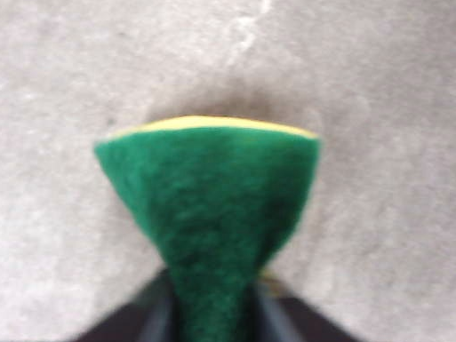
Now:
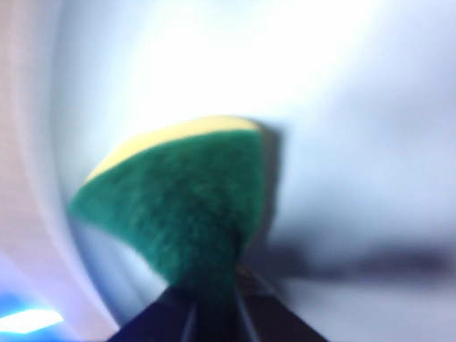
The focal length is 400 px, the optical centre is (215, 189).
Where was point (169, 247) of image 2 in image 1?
moved
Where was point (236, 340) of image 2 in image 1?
on the gripper
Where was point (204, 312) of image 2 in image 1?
on the gripper
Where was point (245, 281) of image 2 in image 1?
on the gripper
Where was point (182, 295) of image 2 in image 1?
on the gripper
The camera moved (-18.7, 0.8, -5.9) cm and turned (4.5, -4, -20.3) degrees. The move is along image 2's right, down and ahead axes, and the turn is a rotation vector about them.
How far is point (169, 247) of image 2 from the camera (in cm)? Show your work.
Same point in image 1: it moved, so can't triangulate
Estimated depth ≈ 13.2 cm
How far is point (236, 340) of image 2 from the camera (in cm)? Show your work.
Same point in image 1: it moves with the camera, so can't triangulate
Estimated depth ≈ 10.0 cm
